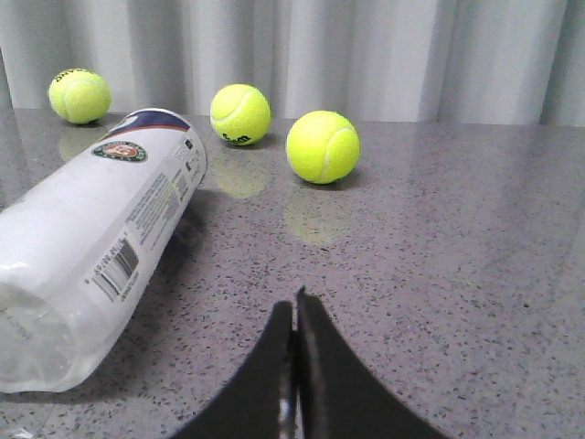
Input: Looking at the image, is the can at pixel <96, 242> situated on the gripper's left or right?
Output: left
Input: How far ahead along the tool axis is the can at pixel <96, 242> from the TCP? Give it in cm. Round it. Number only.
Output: 8
